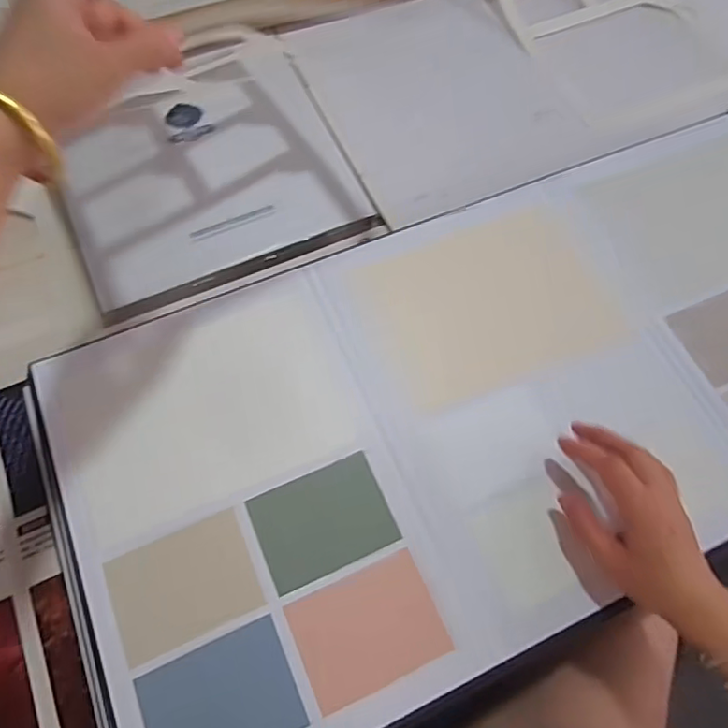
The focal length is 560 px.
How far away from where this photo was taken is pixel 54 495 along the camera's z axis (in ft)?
1.55

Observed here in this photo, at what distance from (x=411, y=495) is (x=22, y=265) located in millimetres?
467

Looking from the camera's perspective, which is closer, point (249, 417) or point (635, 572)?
point (635, 572)

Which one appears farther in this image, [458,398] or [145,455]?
[458,398]

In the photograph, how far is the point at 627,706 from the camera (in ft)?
1.73

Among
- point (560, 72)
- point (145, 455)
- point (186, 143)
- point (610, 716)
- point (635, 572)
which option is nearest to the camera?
point (635, 572)

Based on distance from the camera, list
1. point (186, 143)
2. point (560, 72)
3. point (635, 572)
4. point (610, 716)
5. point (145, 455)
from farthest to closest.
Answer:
point (560, 72)
point (186, 143)
point (610, 716)
point (145, 455)
point (635, 572)

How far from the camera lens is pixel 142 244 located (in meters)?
0.57

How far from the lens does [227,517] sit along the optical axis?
46.8 centimetres

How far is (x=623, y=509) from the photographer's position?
17.30 inches

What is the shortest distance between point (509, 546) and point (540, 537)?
28 millimetres

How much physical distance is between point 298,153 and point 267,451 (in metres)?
0.36

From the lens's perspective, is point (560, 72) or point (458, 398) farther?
point (560, 72)

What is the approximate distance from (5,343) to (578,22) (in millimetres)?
783

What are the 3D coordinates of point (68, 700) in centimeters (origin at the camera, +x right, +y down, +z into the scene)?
(-23.2, 26.1, 44.0)

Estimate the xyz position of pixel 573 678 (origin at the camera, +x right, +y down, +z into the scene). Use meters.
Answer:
(0.185, 0.281, 0.536)

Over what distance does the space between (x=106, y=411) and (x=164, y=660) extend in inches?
8.08

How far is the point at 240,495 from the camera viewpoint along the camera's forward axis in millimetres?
474

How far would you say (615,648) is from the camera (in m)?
0.53

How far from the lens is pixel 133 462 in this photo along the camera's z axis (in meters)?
0.47

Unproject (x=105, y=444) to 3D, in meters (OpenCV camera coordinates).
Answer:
(-0.225, 0.067, 0.476)

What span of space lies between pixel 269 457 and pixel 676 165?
1.831ft

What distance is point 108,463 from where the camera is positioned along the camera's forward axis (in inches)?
18.54
